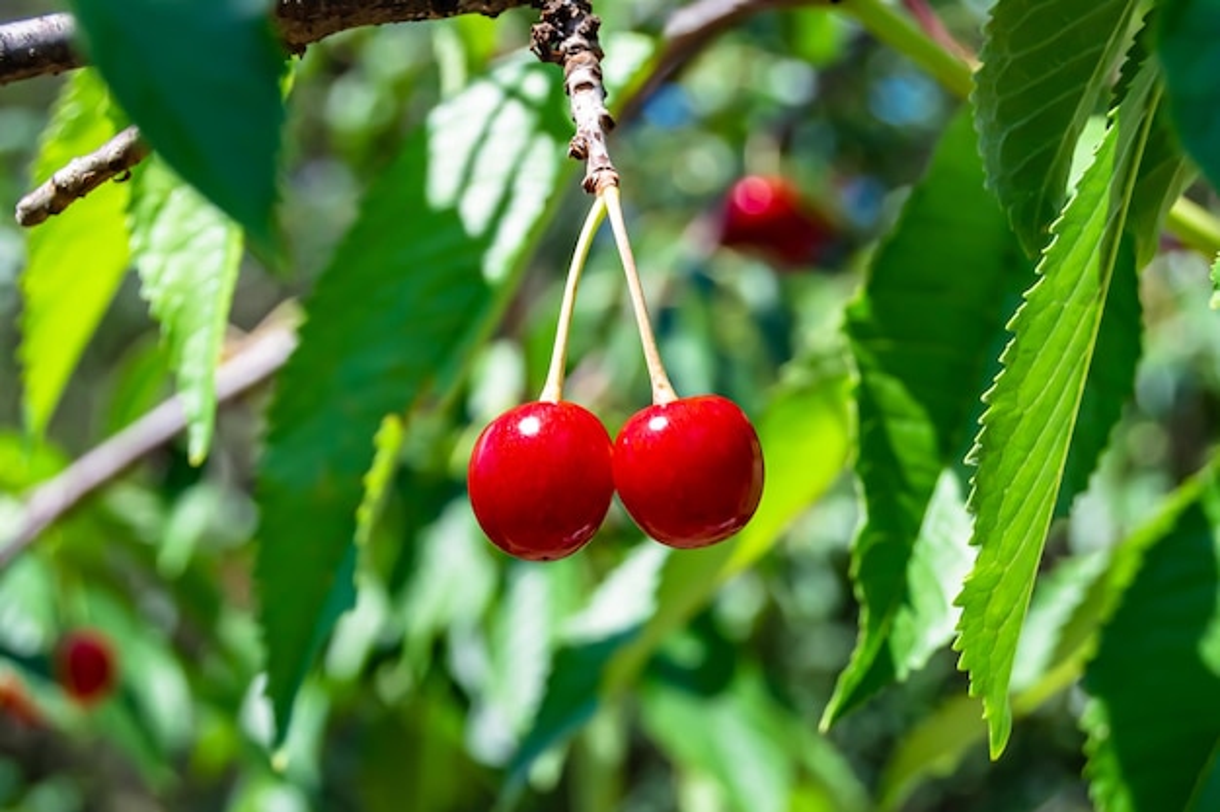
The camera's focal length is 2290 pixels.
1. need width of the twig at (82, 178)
0.2 in
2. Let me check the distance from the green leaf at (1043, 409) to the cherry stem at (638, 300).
2.1 in
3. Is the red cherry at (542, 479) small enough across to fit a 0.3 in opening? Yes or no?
no
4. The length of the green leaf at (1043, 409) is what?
3.5 in
